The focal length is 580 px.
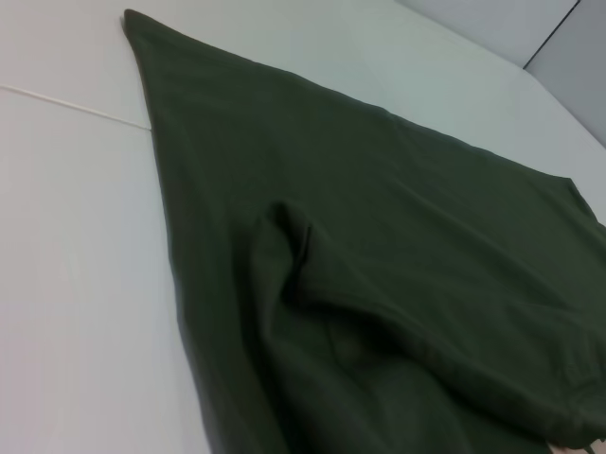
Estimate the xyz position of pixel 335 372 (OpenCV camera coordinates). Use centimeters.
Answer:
(1.8, 6.4, 26.0)

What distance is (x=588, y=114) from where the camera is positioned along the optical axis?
3.373 feet

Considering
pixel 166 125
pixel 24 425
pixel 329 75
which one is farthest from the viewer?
pixel 329 75

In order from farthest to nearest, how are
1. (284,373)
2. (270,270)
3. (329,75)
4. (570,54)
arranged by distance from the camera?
(570,54) > (329,75) > (270,270) > (284,373)

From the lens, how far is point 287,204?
328 mm

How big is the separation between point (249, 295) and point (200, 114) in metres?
0.148

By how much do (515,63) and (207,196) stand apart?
0.996 m

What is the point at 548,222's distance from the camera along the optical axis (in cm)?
55.3

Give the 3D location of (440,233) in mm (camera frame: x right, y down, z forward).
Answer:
(105, 1, 422)

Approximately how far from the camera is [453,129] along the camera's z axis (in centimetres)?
62.6

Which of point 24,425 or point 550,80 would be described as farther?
point 550,80

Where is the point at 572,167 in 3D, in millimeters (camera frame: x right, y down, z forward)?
(364, -84, 770)

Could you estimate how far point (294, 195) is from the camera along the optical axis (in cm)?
35.5

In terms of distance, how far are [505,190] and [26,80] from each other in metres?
0.428

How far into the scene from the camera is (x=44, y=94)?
30.0cm

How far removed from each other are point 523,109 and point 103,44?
2.284 feet

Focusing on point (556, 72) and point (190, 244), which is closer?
point (190, 244)

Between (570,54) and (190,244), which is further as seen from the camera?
(570,54)

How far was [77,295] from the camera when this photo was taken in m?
0.221

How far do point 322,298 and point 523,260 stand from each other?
236 mm

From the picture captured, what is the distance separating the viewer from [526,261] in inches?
17.96

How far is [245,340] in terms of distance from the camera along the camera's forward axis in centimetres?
24.6

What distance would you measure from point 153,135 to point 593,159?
0.766 metres
